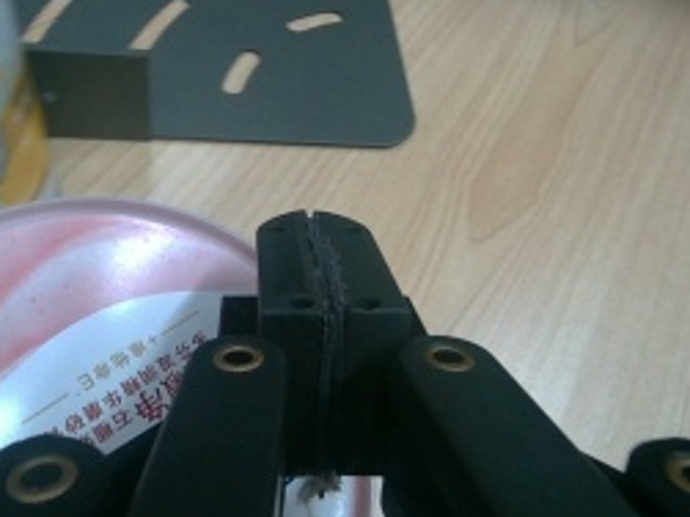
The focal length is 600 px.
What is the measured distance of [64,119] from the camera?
7.42 inches

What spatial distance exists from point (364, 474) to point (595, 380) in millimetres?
139

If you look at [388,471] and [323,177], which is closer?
[388,471]

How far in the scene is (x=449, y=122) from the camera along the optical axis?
0.243 meters

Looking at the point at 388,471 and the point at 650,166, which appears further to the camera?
the point at 650,166

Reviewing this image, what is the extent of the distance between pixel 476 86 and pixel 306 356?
7.98 inches

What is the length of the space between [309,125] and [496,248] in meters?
0.080

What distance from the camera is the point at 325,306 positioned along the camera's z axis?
83 mm

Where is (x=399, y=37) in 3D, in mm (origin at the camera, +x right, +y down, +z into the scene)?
(23, -95, 260)

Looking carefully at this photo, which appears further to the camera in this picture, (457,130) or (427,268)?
(457,130)

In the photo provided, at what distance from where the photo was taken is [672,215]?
247 mm

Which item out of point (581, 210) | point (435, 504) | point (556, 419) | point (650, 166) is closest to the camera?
point (435, 504)

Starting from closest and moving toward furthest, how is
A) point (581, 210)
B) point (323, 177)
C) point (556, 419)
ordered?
1. point (556, 419)
2. point (323, 177)
3. point (581, 210)

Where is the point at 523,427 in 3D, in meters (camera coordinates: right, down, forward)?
(0.018, 0.017, 0.065)

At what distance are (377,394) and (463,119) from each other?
0.182 m

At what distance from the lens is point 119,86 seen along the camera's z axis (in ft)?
0.589

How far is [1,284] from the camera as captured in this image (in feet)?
0.295

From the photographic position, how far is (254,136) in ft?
0.705

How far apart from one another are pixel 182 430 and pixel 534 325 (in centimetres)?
16.6

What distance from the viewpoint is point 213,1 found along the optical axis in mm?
245

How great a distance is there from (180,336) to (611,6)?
29.1cm

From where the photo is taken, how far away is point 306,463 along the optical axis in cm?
8.5

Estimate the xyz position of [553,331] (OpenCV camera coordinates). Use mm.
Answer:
(67, 24, 208)
